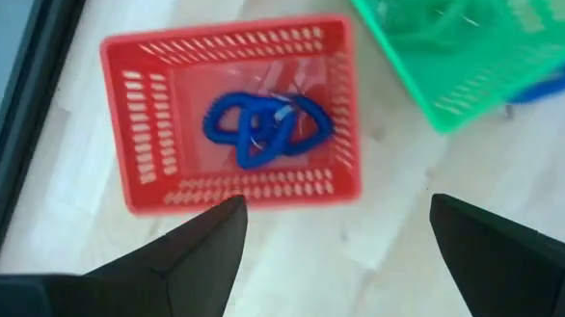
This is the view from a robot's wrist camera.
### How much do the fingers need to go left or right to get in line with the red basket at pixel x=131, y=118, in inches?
Left: 5.0 in

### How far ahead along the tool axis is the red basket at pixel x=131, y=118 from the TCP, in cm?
10.4 cm

